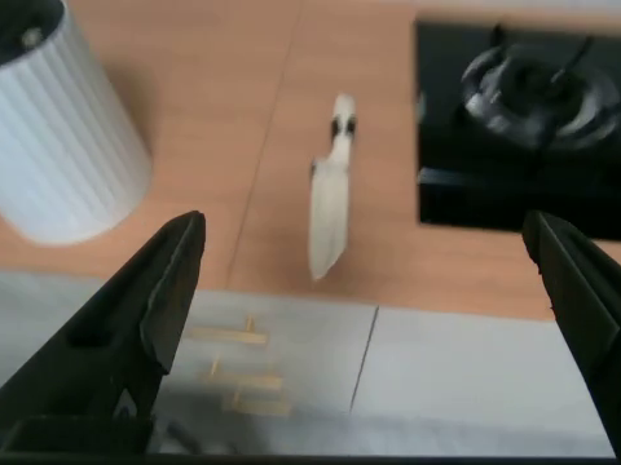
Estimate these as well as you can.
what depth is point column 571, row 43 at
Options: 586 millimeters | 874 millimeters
586 millimeters
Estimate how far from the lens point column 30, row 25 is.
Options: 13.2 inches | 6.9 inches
13.2 inches
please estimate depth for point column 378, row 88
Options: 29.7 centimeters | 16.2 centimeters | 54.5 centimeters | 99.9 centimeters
54.5 centimeters
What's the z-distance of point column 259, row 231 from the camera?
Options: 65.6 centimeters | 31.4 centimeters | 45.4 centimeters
45.4 centimeters
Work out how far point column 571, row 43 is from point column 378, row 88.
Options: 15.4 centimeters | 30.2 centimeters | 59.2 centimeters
30.2 centimeters
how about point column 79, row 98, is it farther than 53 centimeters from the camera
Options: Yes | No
No
